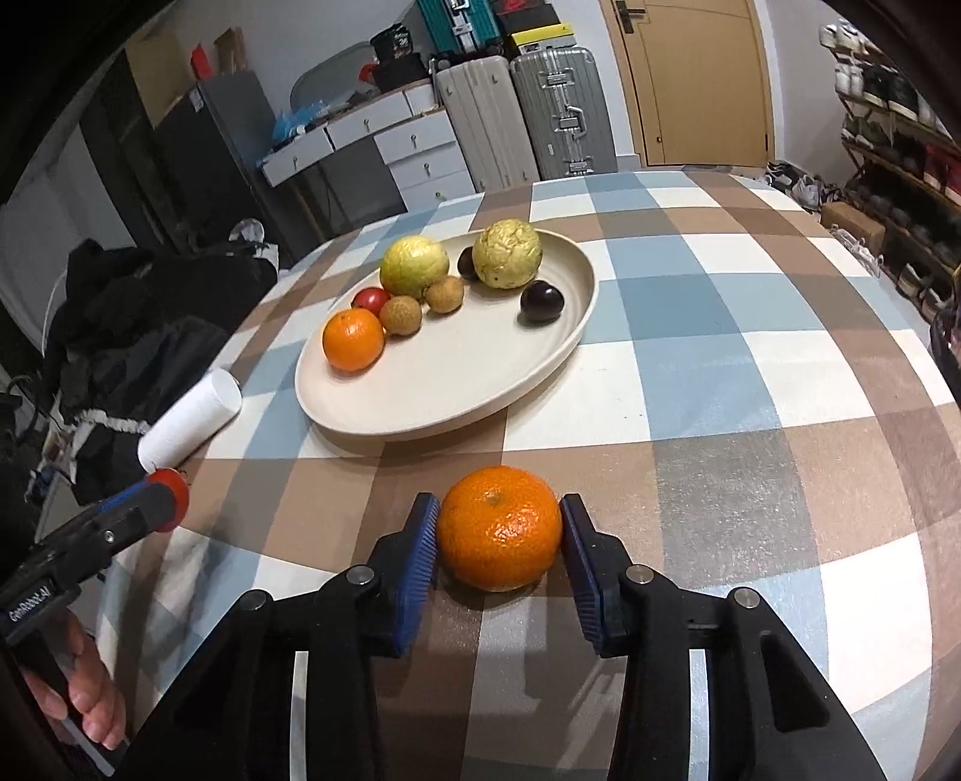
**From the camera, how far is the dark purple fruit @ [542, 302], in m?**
About 0.196 meters from the camera.

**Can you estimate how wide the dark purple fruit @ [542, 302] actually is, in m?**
The dark purple fruit @ [542, 302]: about 0.024 meters.

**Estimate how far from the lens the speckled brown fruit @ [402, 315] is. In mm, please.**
It's roughly 223 millimeters from the lens.

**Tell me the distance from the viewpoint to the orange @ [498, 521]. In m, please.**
0.102 meters.

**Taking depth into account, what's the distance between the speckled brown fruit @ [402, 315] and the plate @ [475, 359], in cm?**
About 6.0 centimeters, straight-line.

